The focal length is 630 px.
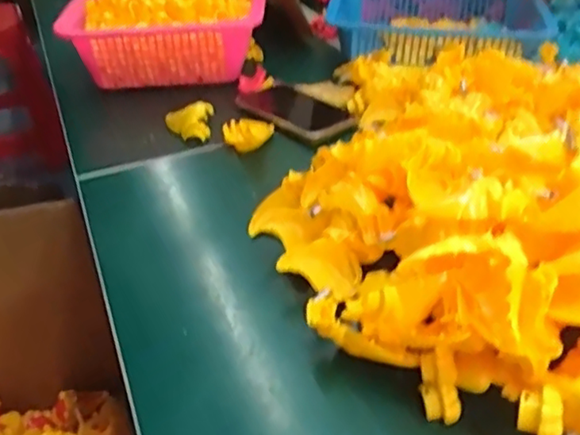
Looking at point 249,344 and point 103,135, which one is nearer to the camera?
point 249,344

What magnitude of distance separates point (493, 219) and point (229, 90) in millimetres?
495

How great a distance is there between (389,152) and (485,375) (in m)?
0.201

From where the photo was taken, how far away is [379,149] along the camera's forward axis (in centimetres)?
51.7

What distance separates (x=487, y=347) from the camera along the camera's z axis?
384 millimetres

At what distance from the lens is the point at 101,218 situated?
2.210ft

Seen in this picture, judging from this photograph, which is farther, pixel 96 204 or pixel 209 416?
pixel 96 204

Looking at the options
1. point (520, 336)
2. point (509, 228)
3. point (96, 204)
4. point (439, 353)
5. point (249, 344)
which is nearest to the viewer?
point (520, 336)

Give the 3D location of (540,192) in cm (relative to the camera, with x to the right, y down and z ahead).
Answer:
(16.5, -1.7, 42.6)

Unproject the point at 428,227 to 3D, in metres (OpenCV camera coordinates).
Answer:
(0.092, 0.007, 0.427)

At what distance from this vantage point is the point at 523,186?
0.434 metres

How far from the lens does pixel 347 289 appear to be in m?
0.475

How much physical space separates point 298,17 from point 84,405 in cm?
60.0

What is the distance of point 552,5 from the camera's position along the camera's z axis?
2.917ft

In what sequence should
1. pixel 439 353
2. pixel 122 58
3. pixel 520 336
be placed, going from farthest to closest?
pixel 122 58 > pixel 439 353 > pixel 520 336

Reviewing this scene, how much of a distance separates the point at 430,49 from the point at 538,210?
0.445 m

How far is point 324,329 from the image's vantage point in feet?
1.389

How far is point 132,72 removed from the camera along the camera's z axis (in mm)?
792

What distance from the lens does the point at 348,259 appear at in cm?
49.0

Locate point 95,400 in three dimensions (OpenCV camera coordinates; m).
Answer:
(-0.248, 0.233, 0.800)

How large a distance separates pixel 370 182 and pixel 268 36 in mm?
460

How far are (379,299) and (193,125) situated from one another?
36.8cm

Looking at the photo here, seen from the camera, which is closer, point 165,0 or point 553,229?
point 553,229
